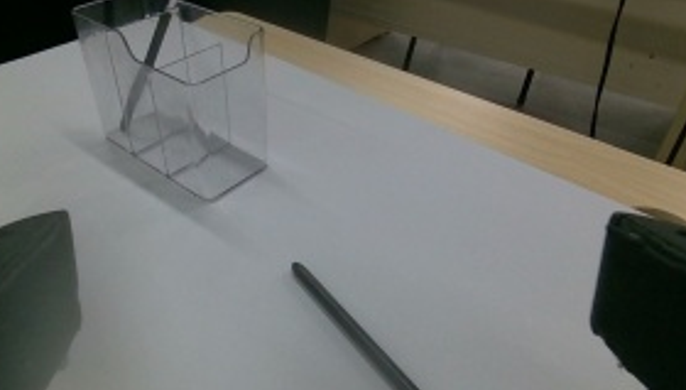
From the camera's point of view, which is nearer: the point at (422, 359) or the point at (35, 150)?

Of the point at (422, 359) and the point at (35, 150), the shallower in depth is the point at (422, 359).

How much depth separates the point at (278, 199) from the point at (461, 143)?

The extra depth of the point at (461, 143) over the point at (278, 199) is 2.4 in.

Taking the point at (33, 118) as the reference, how far behind it is the point at (628, 55) in depth?

The camera's distance to the point at (628, 55) is greater than its distance to the point at (33, 118) by 35.3 in.

How far away does the point at (510, 197) sit from the point where this was shot?

The point at (510, 197) is at a depth of 14.1 in.

The point at (461, 143) to the point at (278, 199), how far?

As the crow flies, the point at (461, 143) to the point at (278, 199) is 5.8 in.

